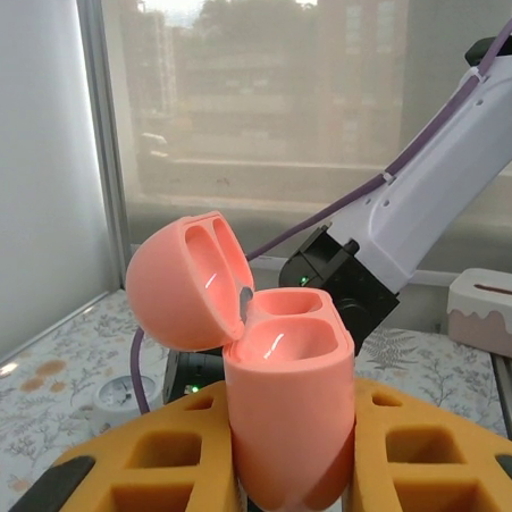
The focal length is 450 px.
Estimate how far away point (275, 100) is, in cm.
83.1
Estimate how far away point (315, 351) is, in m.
0.071
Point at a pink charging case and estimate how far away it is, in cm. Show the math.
Position in the image: (285, 341)
Edges: (177, 220), (346, 486)
Size in the image = sqrt((346 - 177)**2 + (486 - 220)**2) = 315 px
Physical size ~ 5.0 cm
Depth = focal length * physical size / size in the image = 450 * 5.0 / 315 = 7.1 cm
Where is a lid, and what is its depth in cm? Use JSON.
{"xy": [190, 282], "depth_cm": 6.4}
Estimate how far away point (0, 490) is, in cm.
45.9
